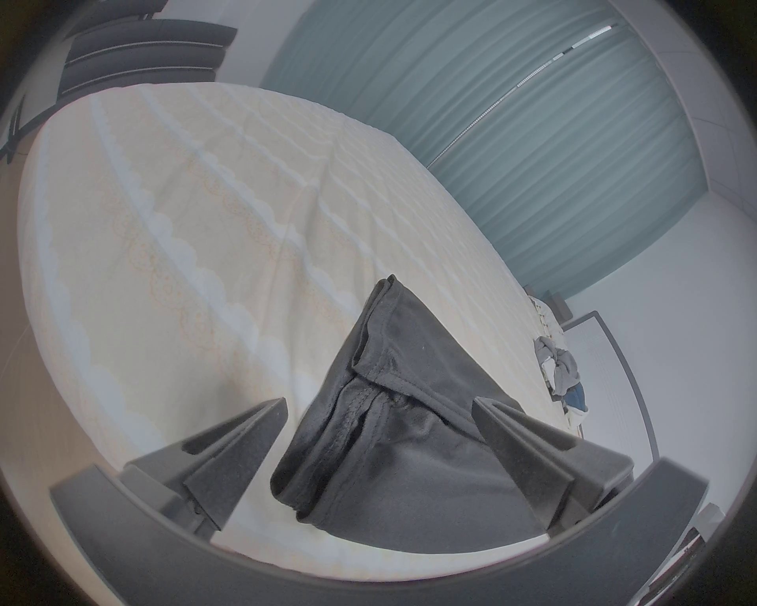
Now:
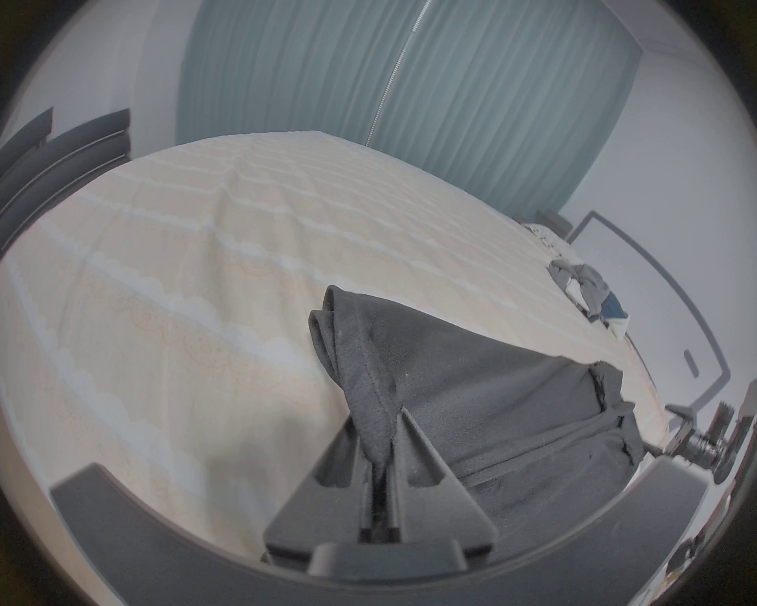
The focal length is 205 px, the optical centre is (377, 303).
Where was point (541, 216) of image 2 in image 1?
[549, 296]
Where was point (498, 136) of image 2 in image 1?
[542, 211]
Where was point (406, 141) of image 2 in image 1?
[463, 180]
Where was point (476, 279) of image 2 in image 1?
[476, 320]
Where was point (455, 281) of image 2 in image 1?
[463, 314]
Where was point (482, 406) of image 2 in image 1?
[457, 398]
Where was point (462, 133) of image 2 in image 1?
[513, 195]
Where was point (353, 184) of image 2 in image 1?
[413, 204]
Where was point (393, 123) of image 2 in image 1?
[459, 159]
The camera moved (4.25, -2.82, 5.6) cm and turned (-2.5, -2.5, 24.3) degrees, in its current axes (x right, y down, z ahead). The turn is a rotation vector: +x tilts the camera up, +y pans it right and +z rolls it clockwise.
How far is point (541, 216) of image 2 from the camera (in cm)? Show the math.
Match in image 1: (549, 296)
Lens distortion: too large to triangulate
Estimated depth ≈ 143.0 cm
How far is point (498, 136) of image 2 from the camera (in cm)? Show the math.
Match in image 1: (542, 211)
Lens distortion: too large to triangulate
Estimated depth ≈ 104.0 cm
